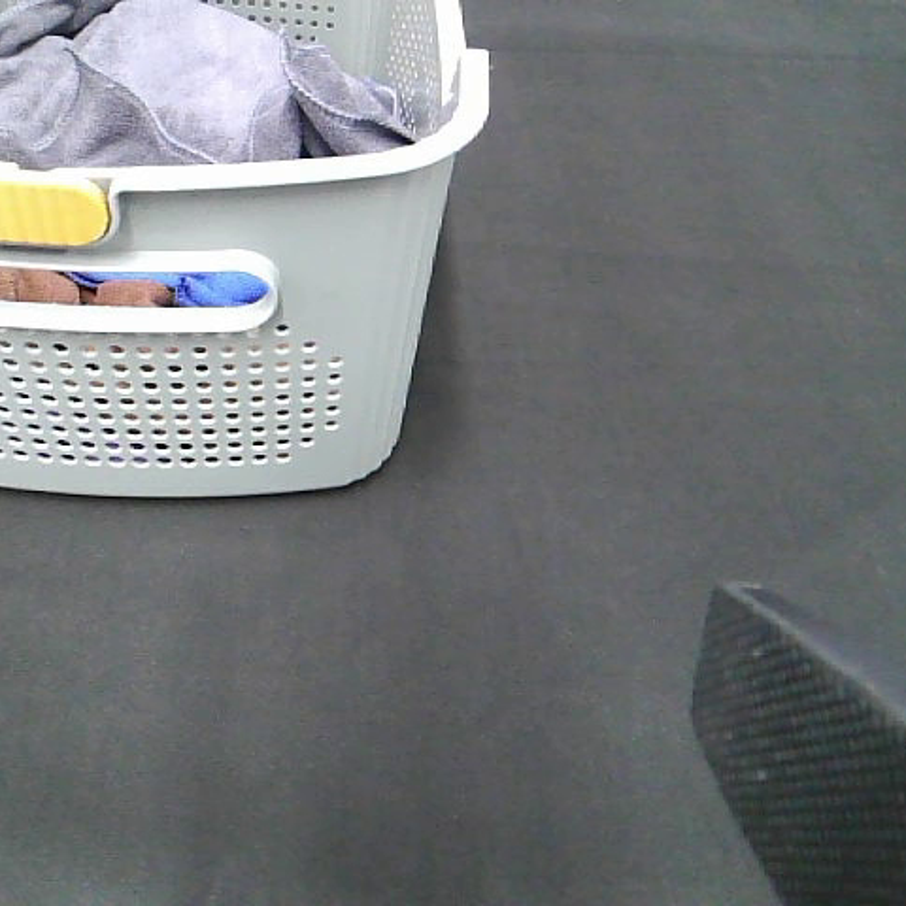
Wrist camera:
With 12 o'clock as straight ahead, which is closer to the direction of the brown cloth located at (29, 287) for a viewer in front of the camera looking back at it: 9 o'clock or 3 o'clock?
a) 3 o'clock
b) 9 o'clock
a) 3 o'clock

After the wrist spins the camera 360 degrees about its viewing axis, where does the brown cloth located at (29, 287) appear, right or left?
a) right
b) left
b) left

